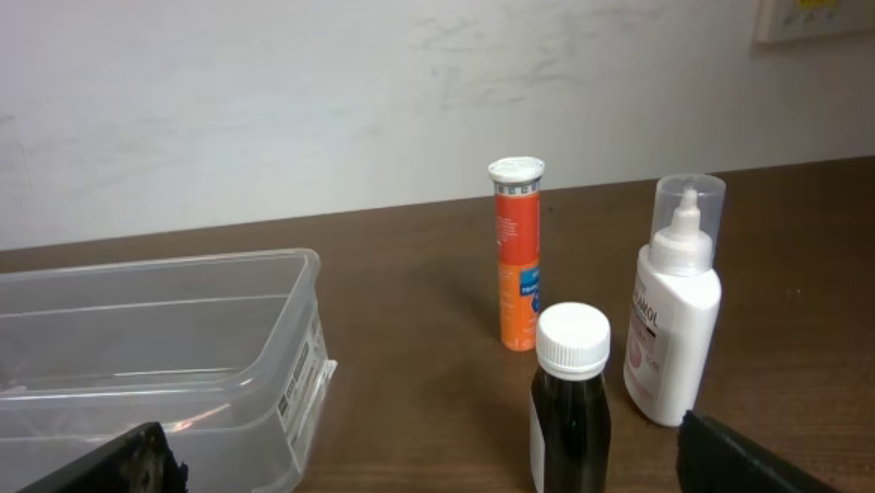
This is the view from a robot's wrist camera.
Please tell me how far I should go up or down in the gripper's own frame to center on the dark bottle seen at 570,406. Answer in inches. down 2.8 in
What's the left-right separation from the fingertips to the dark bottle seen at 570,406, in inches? right 2.8 in
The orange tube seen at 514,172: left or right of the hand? right
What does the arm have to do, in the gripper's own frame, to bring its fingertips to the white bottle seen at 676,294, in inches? right 5.3 in, down 1.6 in, forward 5.6 in
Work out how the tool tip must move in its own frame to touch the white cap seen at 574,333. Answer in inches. right 2.8 in, down 1.5 in, forward 4.0 in
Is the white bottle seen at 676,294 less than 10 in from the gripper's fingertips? yes
